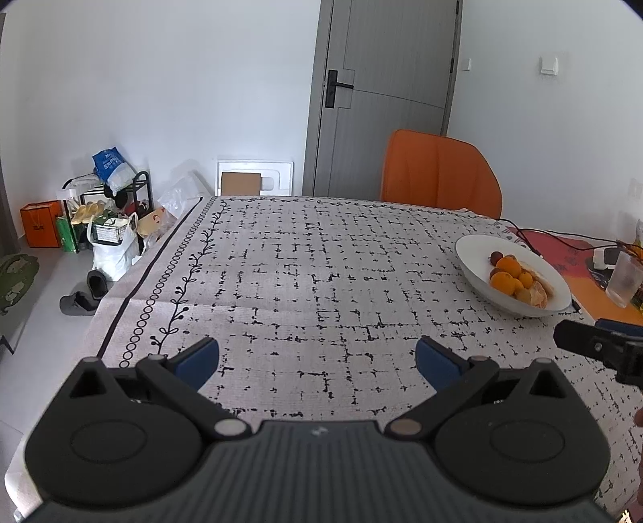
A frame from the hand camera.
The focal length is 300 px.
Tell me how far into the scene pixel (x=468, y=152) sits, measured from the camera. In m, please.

0.886 m from the camera.

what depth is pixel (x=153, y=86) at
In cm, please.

It's 134.9 cm away.

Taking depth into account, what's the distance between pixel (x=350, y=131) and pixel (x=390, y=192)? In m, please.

Looks like 1.052 m.

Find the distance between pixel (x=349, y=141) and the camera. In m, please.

Around 1.679 m.

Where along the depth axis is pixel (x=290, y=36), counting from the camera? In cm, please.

The camera is 130.7 cm from pixel (x=290, y=36).

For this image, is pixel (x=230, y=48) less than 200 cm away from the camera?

Yep.

